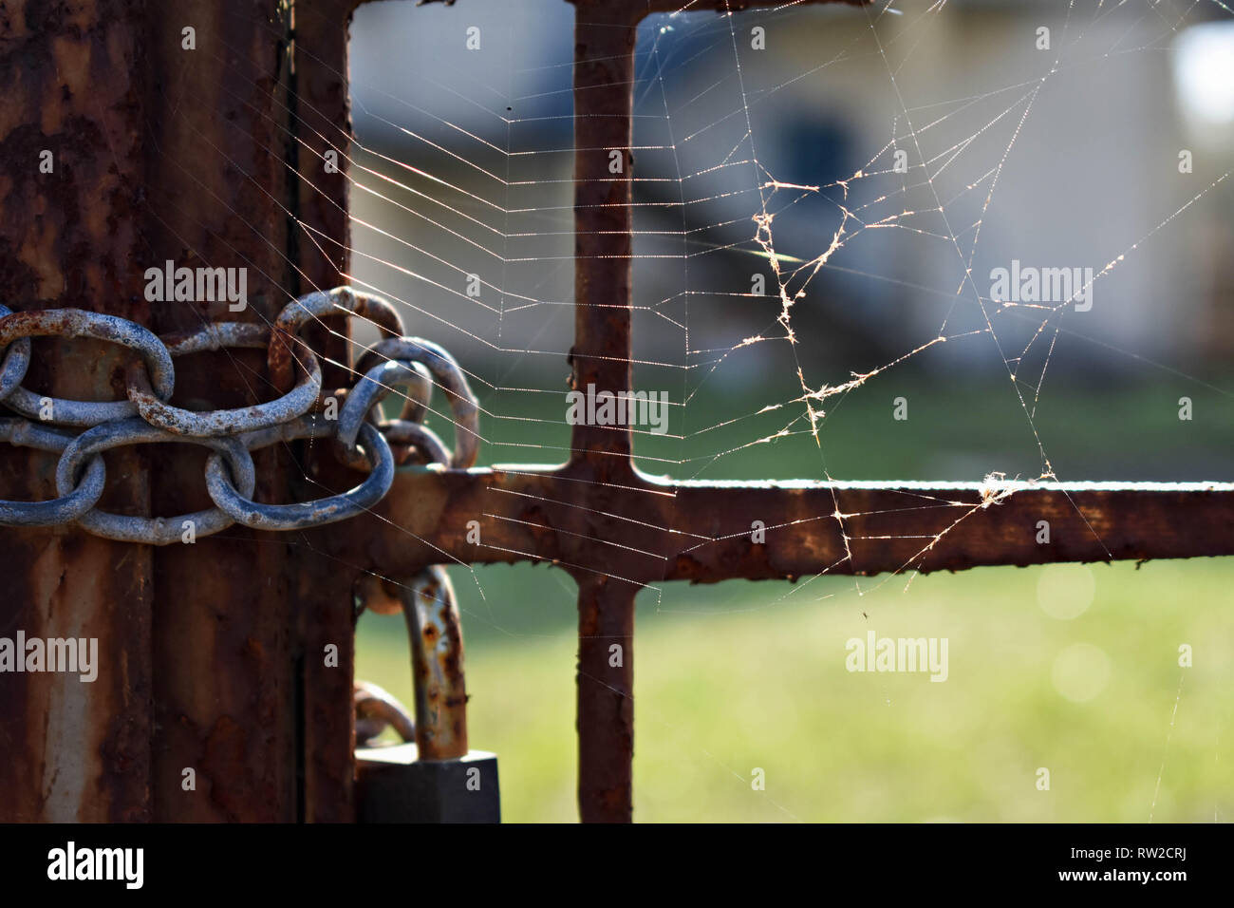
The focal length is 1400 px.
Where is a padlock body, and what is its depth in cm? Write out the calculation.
Position in the image: (424, 787)
Opposite edges: (356, 782), (500, 791)
Size in pixels = √((500 − 356)² + (791 − 782)²) = 144 px
True size ≈ 3.0 cm
Depth = focal length × true size ÷ size in pixels = 1400 × 3.0 ÷ 144 = 29.2 cm
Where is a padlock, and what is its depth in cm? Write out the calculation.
Position in the image: (435, 724)
Opposite edges: (420, 574), (427, 821)
Size in pixels = √((427 − 420)² + (821 − 574)²) = 247 px
True size ≈ 5.2 cm
Depth = focal length × true size ÷ size in pixels = 1400 × 5.2 ÷ 247 = 29.5 cm
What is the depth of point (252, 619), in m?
0.275
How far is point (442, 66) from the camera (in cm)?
32.6
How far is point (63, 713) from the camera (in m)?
0.266
